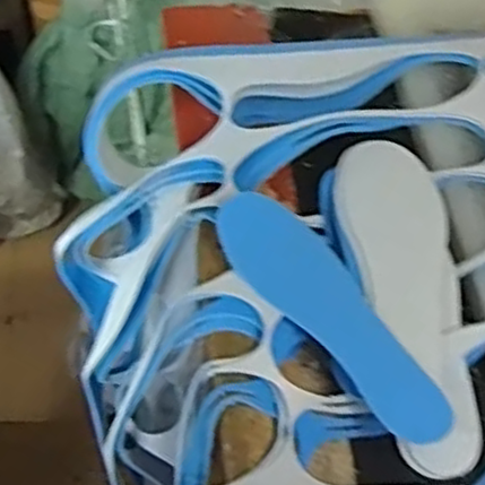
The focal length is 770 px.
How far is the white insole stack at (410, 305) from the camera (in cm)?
64.5
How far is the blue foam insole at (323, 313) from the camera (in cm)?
62.0
